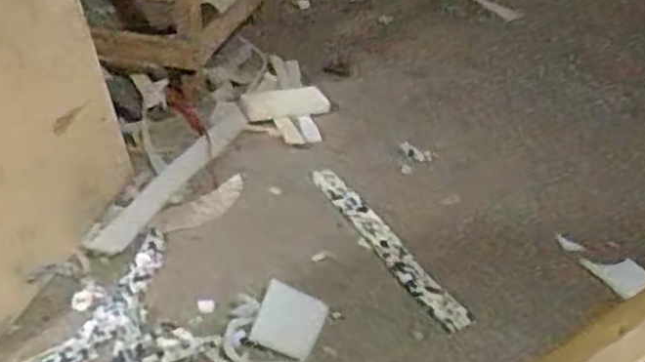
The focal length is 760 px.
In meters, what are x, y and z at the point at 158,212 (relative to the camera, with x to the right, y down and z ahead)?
(-0.288, 0.055, 1.323)

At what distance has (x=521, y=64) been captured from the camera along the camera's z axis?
1933 mm

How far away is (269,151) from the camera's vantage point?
4.887ft

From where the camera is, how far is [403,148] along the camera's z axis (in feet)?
5.051

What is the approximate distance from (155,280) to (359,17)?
1.190 meters

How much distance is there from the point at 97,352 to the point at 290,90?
0.816m

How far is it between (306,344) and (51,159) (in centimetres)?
47.6

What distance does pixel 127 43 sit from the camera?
172.9cm

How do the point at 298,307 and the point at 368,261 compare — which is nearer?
the point at 298,307

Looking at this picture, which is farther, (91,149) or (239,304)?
(91,149)

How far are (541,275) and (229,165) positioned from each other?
2.035 ft

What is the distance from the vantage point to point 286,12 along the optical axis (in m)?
2.221

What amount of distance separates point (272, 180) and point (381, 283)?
330mm

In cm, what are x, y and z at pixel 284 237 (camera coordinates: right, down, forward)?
(-6.5, 9.7, 130.5)

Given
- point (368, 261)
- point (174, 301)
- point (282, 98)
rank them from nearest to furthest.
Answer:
1. point (174, 301)
2. point (368, 261)
3. point (282, 98)

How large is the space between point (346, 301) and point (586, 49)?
826 mm

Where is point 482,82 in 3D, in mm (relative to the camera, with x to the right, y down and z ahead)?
(443, -275, 2133)

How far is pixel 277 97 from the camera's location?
1642 millimetres

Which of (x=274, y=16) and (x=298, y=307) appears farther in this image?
(x=274, y=16)

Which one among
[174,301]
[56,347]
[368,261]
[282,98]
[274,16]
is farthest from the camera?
[274,16]

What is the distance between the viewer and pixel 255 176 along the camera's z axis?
56.49 inches

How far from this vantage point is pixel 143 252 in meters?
1.198

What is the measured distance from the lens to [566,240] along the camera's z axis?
4.460 ft
